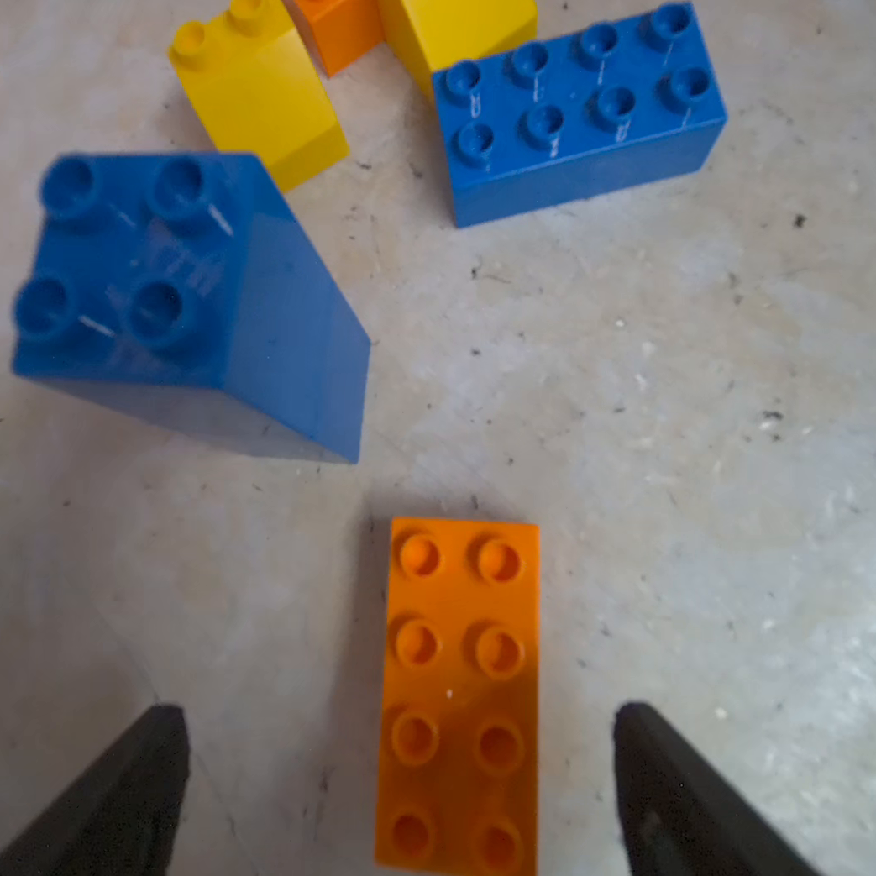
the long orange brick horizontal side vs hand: right
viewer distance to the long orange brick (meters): 0.11
